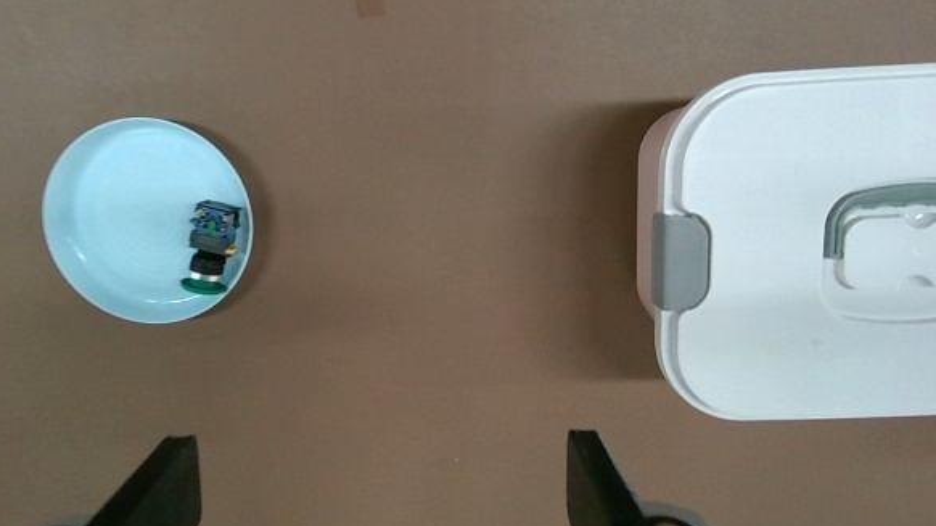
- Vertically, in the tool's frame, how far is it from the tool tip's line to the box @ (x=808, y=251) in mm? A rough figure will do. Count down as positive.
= -13
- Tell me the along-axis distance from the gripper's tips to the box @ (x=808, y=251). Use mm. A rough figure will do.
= 242
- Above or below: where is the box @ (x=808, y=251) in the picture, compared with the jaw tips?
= above
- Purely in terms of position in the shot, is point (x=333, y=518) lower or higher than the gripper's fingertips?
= lower
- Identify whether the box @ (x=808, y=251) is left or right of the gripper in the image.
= right
